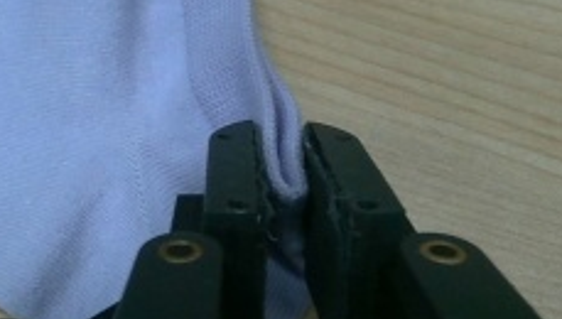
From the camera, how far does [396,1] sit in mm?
130

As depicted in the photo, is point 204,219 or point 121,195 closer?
point 204,219

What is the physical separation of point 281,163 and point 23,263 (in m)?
0.05

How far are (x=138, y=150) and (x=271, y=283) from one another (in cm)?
3.3

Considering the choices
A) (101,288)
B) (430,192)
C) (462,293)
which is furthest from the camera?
(430,192)

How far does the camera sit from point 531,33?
128mm

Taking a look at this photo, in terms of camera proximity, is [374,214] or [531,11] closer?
[374,214]

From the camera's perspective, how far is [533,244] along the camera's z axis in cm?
11.2

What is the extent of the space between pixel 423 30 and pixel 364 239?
0.233ft

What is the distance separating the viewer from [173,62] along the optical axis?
0.12 metres

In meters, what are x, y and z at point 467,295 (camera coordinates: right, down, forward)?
(0.021, 0.016, 0.064)

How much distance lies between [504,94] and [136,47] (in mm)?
84

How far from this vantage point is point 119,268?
0.296 ft

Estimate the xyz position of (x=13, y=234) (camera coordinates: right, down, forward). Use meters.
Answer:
(-0.055, 0.015, 0.105)

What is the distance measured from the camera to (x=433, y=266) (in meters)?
0.07

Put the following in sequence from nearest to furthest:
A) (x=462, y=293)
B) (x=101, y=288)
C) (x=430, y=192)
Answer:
(x=462, y=293)
(x=101, y=288)
(x=430, y=192)

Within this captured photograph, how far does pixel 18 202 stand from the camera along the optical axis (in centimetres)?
10.7

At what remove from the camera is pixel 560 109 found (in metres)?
0.12

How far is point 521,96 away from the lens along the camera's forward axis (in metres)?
0.12

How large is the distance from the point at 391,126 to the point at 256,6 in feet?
0.14

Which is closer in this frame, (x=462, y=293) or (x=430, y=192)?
(x=462, y=293)

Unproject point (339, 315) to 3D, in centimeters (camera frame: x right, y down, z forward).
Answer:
(0.8, 2.2, 7.7)

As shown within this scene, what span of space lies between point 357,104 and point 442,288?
0.204 ft
